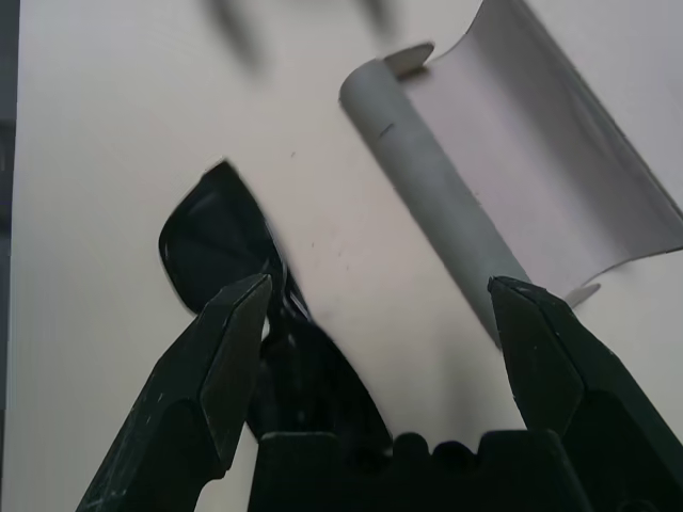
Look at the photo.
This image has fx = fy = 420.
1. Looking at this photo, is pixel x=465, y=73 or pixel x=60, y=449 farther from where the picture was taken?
Pixel x=465, y=73.
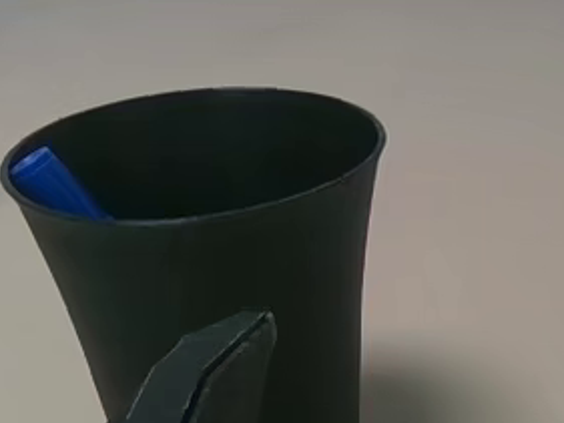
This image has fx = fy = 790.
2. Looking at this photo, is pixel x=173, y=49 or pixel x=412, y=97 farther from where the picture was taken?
Pixel x=173, y=49.
